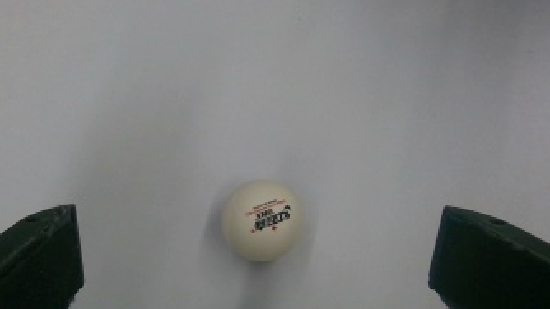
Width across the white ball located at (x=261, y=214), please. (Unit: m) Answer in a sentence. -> From the image, the width of the white ball located at (x=261, y=214) is estimated at 0.038 meters.
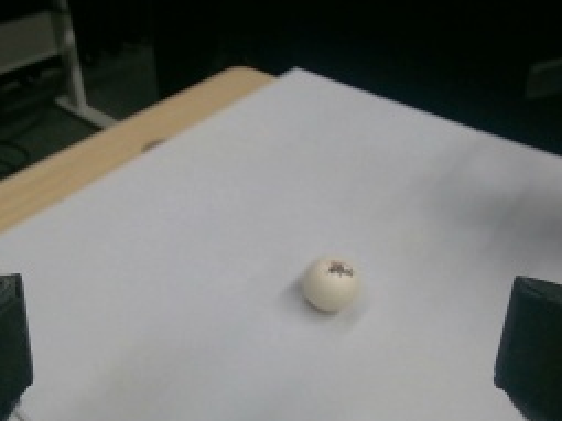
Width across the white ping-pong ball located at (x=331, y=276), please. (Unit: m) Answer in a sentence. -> From the image, the width of the white ping-pong ball located at (x=331, y=276) is estimated at 0.037 meters.
